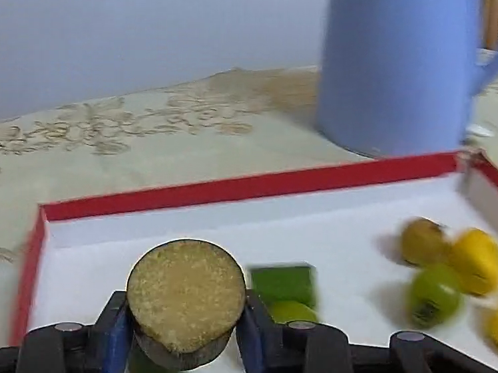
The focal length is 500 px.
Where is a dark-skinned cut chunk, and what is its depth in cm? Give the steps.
Position in the image: (187, 304)
Edge pixels: (174, 240), (203, 364)
Apparent size = sqrt((203 - 174)^2 + (364 - 240)^2) = 127 px
Physical size ≈ 3.8 cm
Distance from the camera = focal length * physical size / apparent size = 500 * 3.8 / 127 = 15.0 cm
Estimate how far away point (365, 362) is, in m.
0.096
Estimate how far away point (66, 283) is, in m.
0.292
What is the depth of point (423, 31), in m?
0.361
